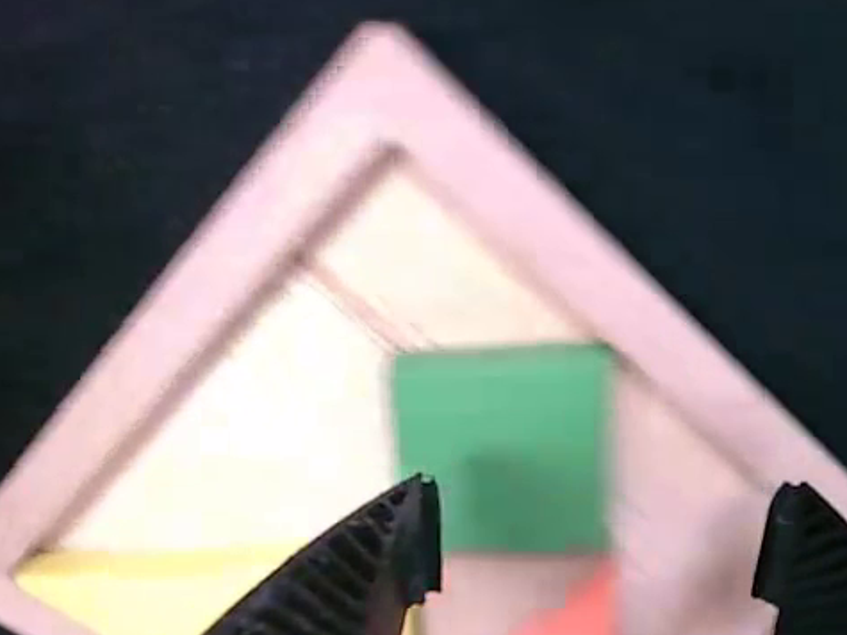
Q: How wide is the green square where the fingers would close on it?
A: Maybe 36 mm.
Q: What is the depth value of the green square?
A: Roughly 137 mm from the viewpoint.
